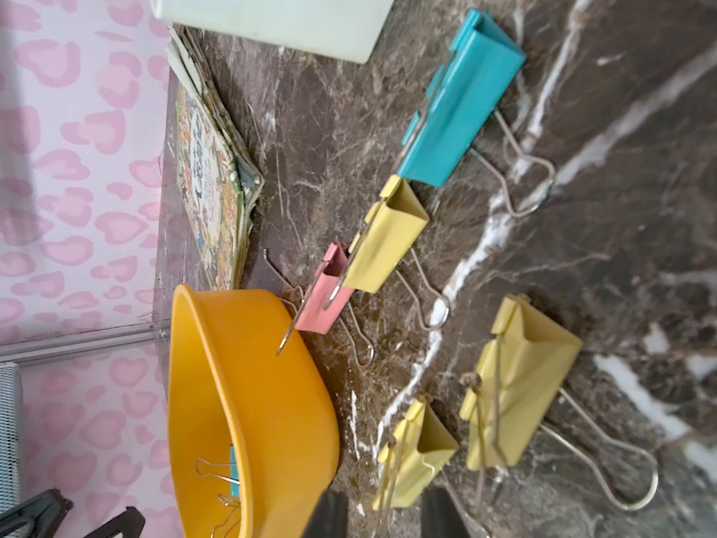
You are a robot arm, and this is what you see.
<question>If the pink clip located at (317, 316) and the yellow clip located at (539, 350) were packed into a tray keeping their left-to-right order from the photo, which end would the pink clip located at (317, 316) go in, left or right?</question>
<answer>left</answer>
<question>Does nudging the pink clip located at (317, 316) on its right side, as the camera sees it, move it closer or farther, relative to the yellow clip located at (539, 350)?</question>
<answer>farther</answer>
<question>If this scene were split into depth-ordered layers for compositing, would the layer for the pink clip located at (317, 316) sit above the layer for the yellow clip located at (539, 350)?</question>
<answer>no</answer>
